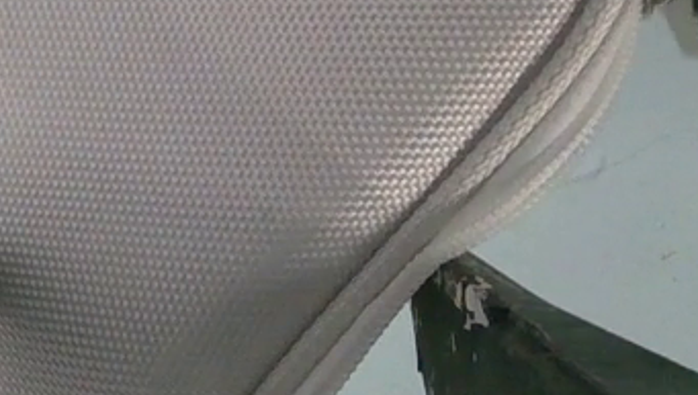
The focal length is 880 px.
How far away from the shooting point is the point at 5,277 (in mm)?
148

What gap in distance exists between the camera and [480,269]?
0.129 metres

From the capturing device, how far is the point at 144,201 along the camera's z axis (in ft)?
0.487

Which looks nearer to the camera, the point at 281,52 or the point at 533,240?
the point at 281,52

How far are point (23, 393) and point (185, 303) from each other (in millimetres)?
33

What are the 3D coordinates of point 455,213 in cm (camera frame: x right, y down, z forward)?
(1.6, 0.2, 14.6)

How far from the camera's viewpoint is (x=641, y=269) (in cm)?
23.9

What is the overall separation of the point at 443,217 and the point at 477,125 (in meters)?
0.016

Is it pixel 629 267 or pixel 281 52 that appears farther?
pixel 629 267

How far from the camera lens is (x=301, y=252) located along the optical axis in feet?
0.484

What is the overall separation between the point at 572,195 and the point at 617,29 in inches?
3.77

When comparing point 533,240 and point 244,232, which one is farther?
point 533,240

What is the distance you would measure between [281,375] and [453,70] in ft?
0.189

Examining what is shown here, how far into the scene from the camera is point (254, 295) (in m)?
0.148

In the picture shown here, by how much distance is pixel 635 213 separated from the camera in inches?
9.39

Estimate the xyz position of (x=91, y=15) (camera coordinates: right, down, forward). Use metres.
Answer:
(-0.045, -0.032, 0.149)

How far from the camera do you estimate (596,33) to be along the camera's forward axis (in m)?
0.145

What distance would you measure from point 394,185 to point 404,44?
0.078 feet

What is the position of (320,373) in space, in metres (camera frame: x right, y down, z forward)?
(-0.005, 0.029, 0.148)

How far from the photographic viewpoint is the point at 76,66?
0.148 meters

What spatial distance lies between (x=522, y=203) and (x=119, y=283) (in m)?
0.069
